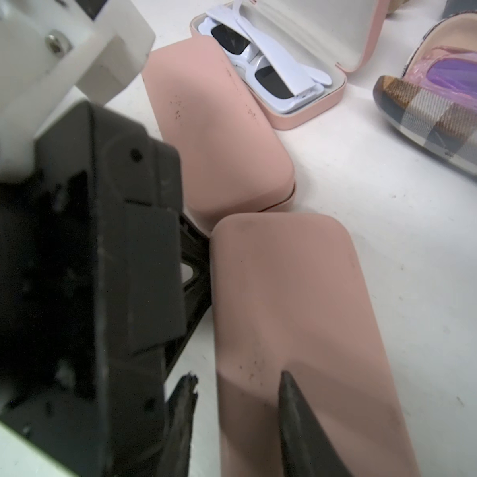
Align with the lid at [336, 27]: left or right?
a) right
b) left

a

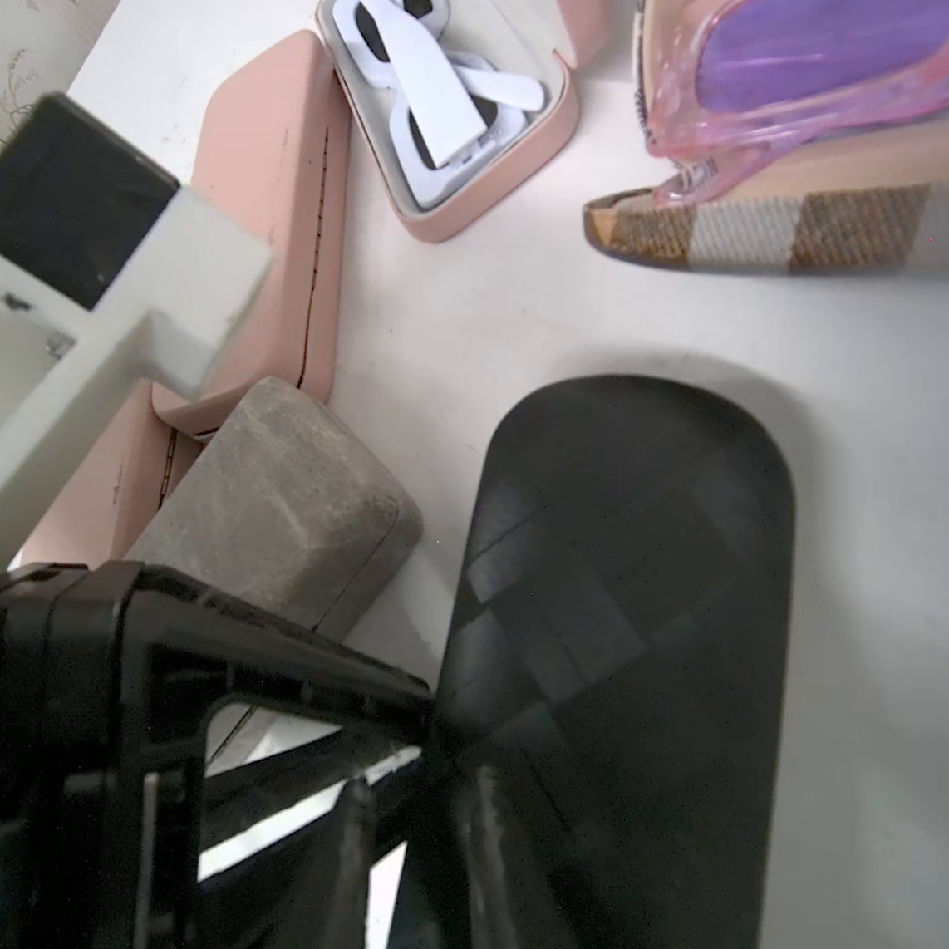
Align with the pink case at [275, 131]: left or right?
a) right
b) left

b

